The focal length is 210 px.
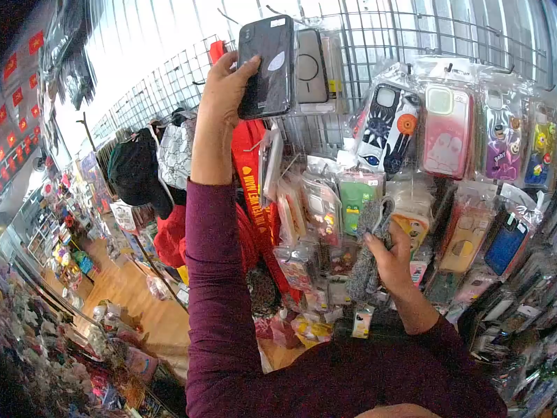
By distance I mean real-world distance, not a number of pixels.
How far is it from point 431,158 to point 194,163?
35.4 centimetres

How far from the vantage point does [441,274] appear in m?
0.433

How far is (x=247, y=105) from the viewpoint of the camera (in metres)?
0.253

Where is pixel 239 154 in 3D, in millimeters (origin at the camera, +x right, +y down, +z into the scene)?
(-104, -143, 547)

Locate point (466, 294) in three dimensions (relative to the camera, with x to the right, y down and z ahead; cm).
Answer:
(55.5, 25.9, 41.4)

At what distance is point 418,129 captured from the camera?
270mm

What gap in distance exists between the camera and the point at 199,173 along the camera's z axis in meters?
0.242

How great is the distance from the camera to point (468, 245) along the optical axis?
0.300 m

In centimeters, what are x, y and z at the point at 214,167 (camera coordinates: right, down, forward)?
(-7.8, -5.0, 24.8)

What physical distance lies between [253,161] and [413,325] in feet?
1.711

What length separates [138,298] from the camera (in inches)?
84.38

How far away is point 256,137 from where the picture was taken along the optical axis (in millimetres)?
517

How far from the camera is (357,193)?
0.410 m

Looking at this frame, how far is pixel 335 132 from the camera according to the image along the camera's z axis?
478 mm

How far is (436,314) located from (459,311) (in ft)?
1.552
